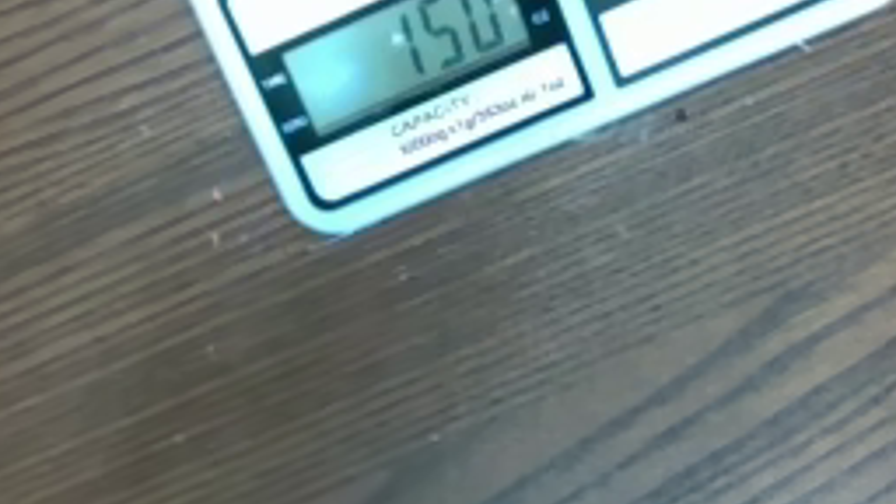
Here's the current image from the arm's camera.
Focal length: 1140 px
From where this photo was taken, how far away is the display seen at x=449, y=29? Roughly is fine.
roughly 25 cm
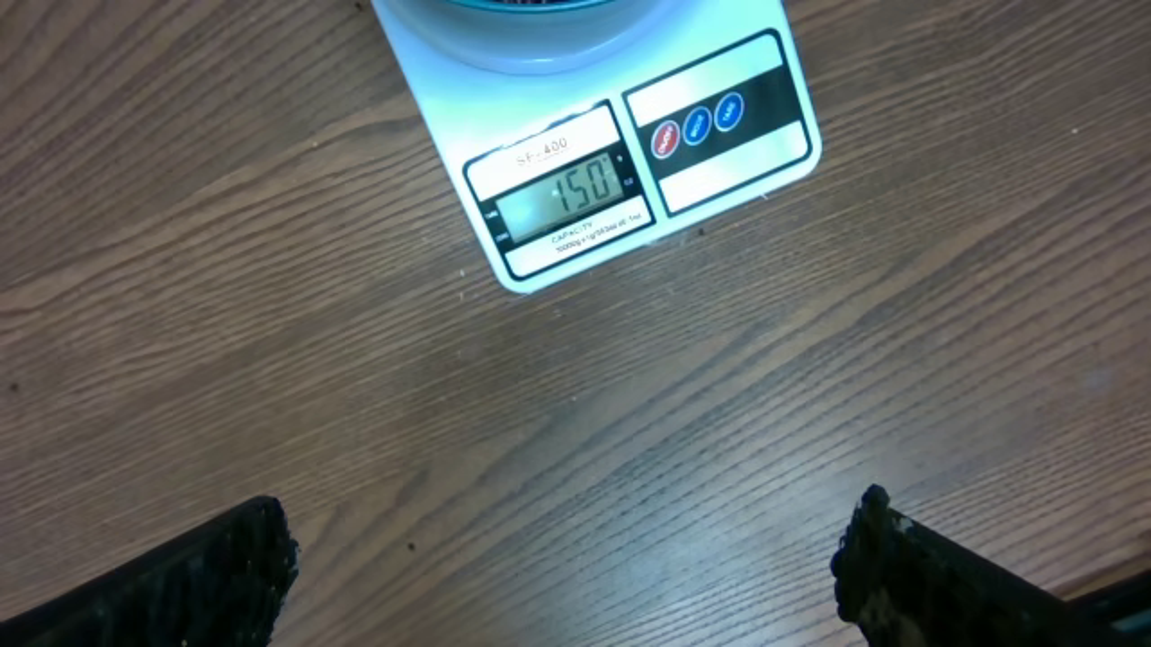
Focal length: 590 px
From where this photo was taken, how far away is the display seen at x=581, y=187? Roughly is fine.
roughly 25 cm
